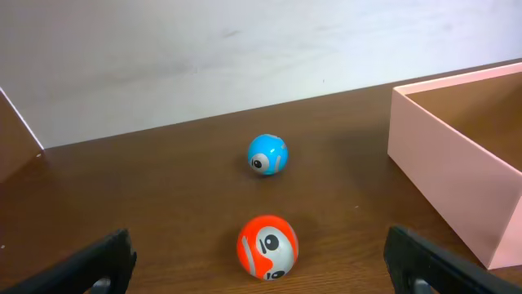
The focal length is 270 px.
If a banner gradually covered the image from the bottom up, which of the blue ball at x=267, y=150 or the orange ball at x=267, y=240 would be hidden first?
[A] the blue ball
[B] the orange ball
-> B
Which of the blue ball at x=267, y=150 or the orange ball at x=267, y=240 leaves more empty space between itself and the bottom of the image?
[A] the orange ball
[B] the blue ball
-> B
